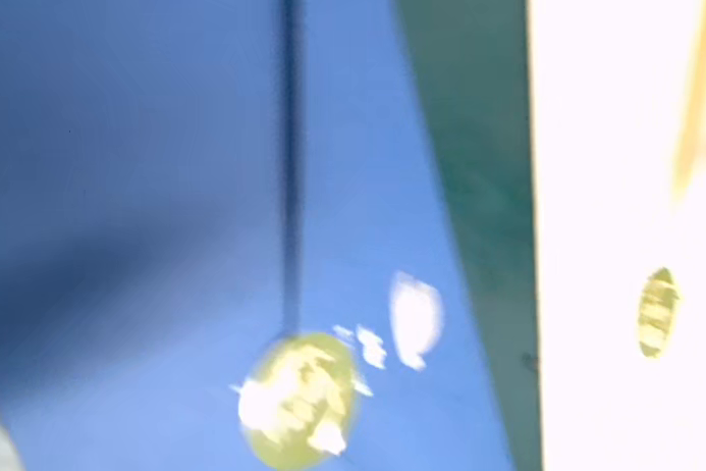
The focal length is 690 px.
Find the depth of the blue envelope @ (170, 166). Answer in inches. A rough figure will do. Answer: 5 inches.
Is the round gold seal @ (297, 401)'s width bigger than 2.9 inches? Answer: No.
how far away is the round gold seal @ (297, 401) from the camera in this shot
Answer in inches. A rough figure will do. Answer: 6 inches.
